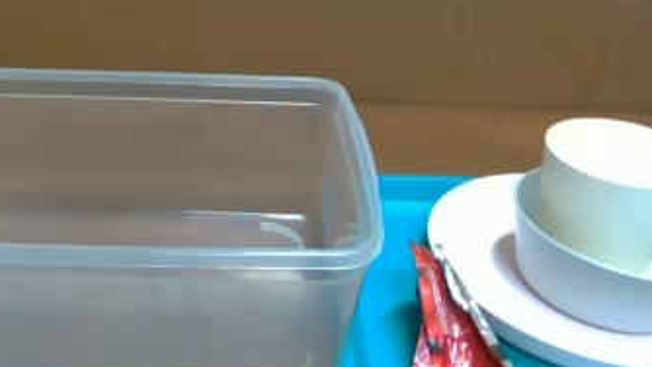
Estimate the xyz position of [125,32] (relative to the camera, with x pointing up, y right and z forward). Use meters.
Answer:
(0.142, -0.188, 0.578)

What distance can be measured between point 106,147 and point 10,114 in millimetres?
63

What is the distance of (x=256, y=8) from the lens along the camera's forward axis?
577 mm

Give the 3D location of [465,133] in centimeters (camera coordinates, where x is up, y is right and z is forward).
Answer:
(4.5, 12.3, 58.7)

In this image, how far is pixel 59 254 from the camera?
0.234 meters

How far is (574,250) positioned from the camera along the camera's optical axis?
35.2 centimetres

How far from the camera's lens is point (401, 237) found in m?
0.429

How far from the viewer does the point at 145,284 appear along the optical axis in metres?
0.246

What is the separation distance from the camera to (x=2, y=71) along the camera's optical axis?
0.382 m

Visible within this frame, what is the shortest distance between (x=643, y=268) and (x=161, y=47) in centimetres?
43.5

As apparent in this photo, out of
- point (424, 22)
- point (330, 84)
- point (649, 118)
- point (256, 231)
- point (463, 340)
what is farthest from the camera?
point (649, 118)

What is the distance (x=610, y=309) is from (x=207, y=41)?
408 millimetres

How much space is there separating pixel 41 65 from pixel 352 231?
425 mm

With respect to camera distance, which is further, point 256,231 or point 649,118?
point 649,118

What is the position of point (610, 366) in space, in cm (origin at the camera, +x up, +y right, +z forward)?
(-8.8, 13.6, 31.9)

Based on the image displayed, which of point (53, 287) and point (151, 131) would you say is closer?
point (53, 287)

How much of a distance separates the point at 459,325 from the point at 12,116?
0.296 m

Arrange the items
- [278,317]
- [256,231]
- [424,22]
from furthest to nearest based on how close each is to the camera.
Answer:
1. [424,22]
2. [256,231]
3. [278,317]

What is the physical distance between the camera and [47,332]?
26.0 centimetres

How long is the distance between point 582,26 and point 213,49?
0.342 m

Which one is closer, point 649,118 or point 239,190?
point 239,190

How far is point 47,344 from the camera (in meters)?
0.264

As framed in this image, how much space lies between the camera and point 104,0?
561 millimetres
